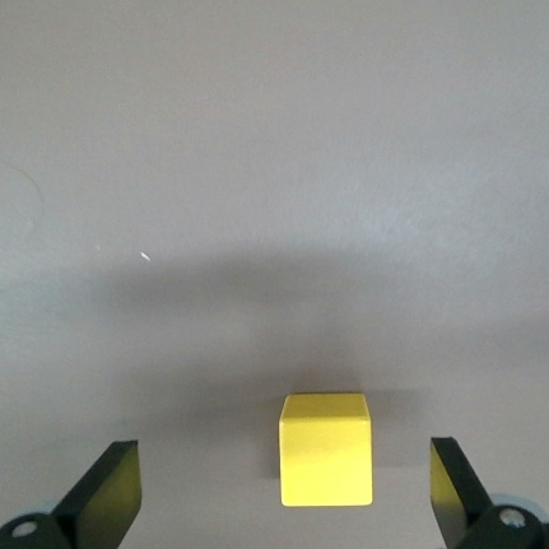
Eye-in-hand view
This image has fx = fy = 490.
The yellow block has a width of 0.047 m.
